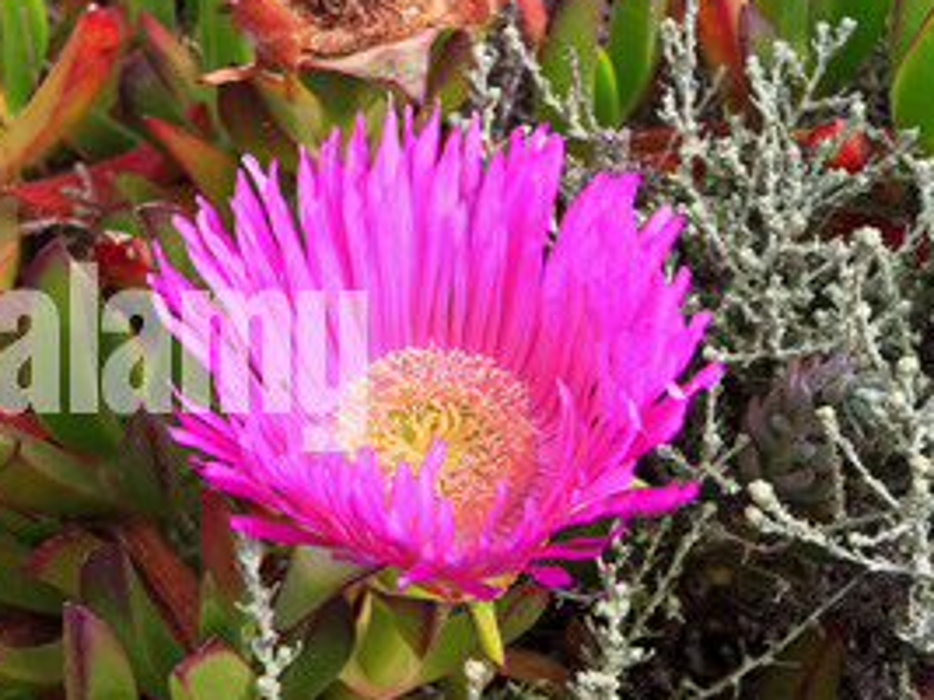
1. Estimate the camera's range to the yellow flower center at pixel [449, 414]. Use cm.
around 40.1 centimeters
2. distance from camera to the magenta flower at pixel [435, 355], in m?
around 0.401 meters
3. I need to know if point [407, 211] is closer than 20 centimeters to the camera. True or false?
false
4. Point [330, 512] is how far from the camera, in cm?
around 34.7 centimeters
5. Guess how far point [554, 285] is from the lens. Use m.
around 0.378 meters
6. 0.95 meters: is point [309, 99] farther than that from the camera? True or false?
false
